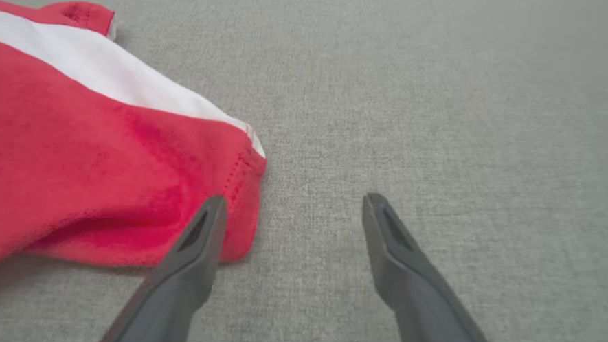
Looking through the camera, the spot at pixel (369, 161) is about 14.2 centimetres away.
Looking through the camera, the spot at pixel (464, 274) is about 11.0 centimetres away.
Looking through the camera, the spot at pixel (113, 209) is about 11.1 centimetres away.
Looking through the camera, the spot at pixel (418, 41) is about 20.2 centimetres away.
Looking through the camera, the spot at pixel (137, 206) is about 11.5 centimetres away.
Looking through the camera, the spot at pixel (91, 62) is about 14.7 centimetres away.
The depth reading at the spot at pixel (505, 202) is 12.8 centimetres.
